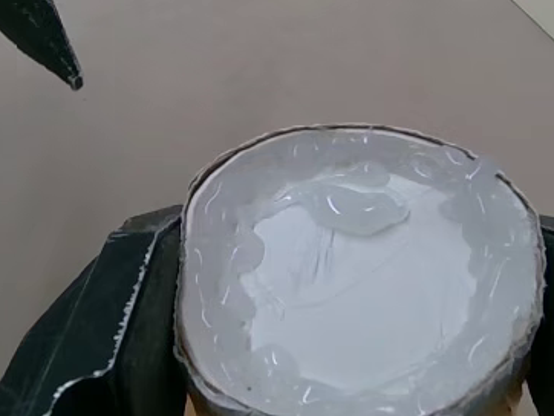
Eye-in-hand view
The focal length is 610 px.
Depth to the spot at pixel (545, 377), please. (Unit: cm)
8.5
How far is the spot at pixel (262, 269) from me, looking through this camera? (Unit: cm)
8.6
Quick one: depth of the spot at pixel (236, 403)? (Unit: cm)
7.2
Work out how far the spot at pixel (181, 288) is from the camera's viewpoint. (Unit: cm)
8.3
depth from camera for the spot at pixel (282, 288)
(Unit: cm)
8.4
How far does the camera sit from the spot at pixel (504, 406)? (Unit: cm)
7.5
From the camera, how far is the spot at pixel (218, 279)? (Unit: cm)
8.4
